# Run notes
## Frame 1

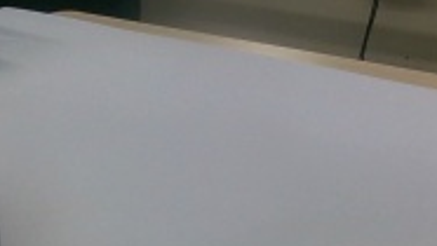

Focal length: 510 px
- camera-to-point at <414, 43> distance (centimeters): 147
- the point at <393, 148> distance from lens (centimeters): 33
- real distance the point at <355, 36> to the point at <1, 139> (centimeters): 135
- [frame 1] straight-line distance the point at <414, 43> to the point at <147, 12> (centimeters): 93
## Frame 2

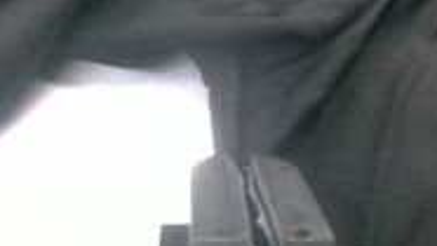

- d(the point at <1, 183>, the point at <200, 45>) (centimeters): 6
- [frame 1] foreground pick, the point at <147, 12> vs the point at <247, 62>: point at <247, 62>
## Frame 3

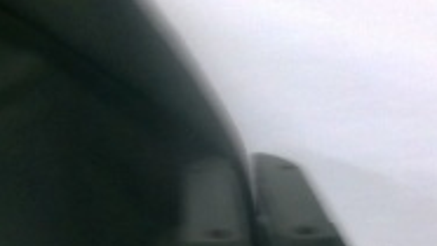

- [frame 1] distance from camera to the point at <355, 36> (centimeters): 154
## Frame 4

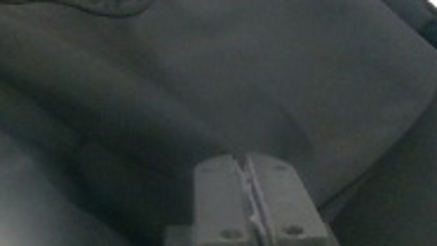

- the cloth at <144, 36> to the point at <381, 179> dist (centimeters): 10
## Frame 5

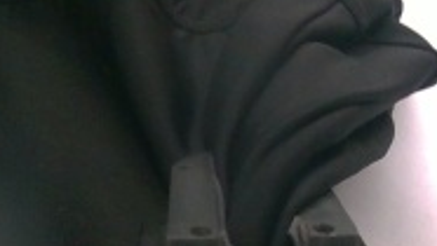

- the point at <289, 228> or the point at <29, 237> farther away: point at <29, 237>
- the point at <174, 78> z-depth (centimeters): 15
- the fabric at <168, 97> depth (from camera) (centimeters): 15
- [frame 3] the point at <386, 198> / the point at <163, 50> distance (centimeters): 7
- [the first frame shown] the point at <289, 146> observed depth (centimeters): 33
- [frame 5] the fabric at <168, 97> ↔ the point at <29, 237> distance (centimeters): 6
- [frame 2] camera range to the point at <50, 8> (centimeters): 13
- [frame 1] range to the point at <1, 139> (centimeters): 34
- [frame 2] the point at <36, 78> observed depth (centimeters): 13
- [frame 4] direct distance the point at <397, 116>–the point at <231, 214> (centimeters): 11
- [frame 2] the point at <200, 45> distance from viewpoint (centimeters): 13
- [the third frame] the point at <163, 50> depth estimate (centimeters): 14
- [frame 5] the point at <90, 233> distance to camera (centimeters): 15
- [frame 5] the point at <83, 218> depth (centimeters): 15
